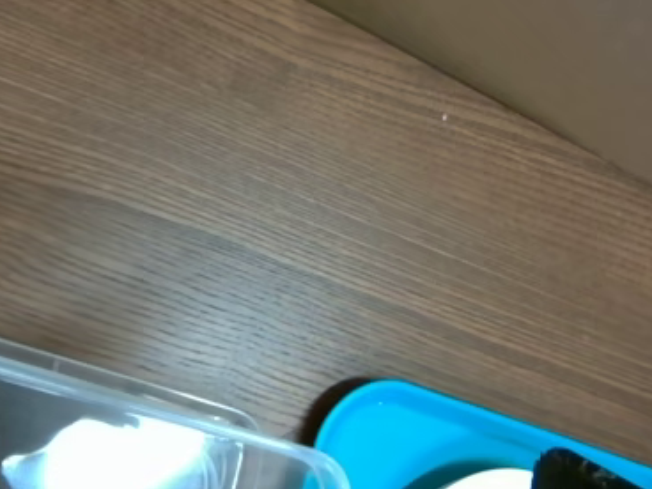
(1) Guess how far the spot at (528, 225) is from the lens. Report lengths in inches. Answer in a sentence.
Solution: The spot at (528, 225) is at a depth of 16.7 inches.
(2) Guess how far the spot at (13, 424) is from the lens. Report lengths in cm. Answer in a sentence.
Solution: Seen from the camera, the spot at (13, 424) lies at a depth of 26.2 centimeters.
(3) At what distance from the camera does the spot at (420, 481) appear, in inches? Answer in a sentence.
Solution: The distance between the lens and the spot at (420, 481) is 14.0 inches.
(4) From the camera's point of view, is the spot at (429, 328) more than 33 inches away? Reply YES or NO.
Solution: NO
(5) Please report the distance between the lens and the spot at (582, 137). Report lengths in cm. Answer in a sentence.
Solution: Seen from the camera, the spot at (582, 137) lies at a depth of 44.5 centimeters.
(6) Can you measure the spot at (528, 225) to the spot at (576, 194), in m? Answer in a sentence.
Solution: The Euclidean distance from the spot at (528, 225) to the spot at (576, 194) measures 0.053 meters.
